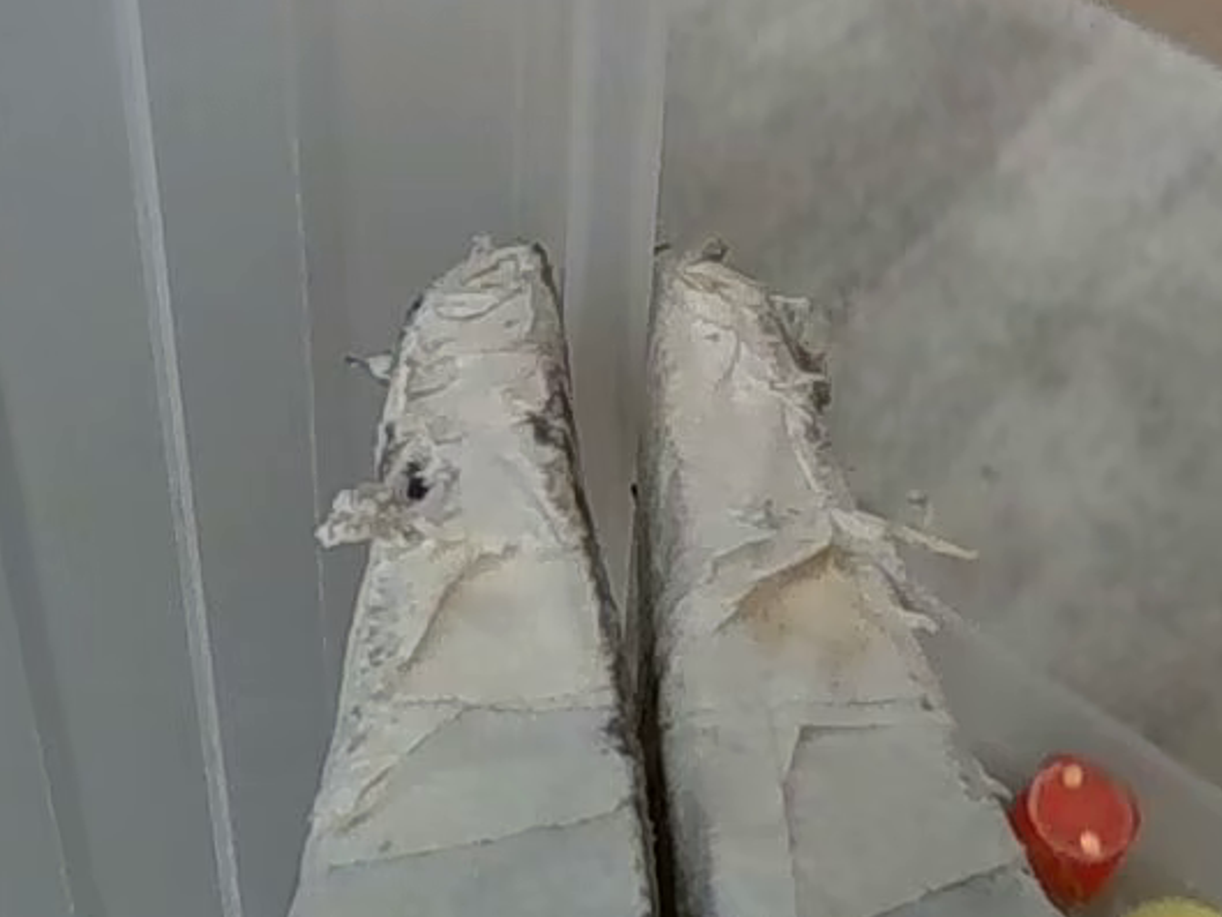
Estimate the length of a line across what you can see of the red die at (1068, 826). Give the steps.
Actual size ≈ 5.0 cm
Edge pixels: (1023, 793), (1119, 865)
Size in pixels = √((1119 - 1023)² + (865 - 793)²) = 120 px
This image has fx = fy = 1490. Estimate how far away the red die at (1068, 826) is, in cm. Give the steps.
Distance from the camera = focal length · actual size / size in pixels = 1490 · 5.0 / 120 = 62.1 cm
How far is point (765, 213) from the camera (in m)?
0.94
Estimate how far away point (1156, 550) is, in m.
0.80
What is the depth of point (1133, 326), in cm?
88.3
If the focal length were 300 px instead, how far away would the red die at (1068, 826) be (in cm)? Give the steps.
Distance from the camera = focal length · actual size / size in pixels = 300 · 5.0 / 120 = 12.5 cm
